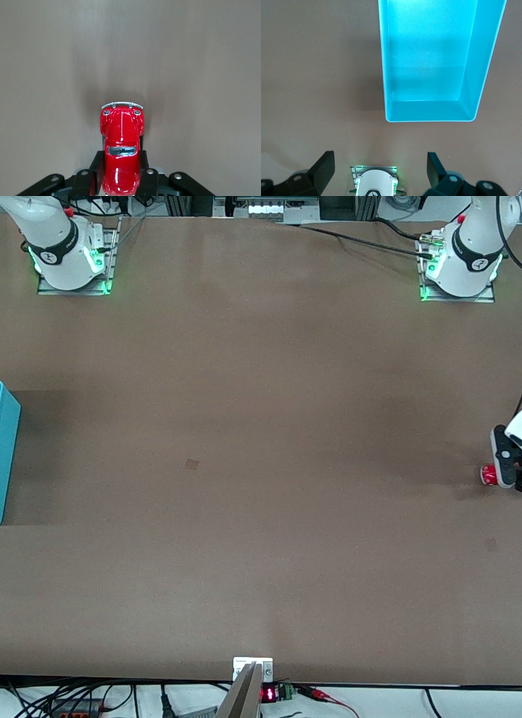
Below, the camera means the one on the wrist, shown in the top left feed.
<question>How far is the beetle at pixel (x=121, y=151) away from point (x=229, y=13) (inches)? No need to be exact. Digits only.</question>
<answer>7</answer>
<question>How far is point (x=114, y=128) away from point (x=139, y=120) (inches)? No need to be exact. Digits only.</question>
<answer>1</answer>
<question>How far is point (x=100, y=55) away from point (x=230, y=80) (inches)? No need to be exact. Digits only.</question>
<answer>6</answer>
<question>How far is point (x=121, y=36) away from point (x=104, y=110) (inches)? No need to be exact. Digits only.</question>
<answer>3</answer>
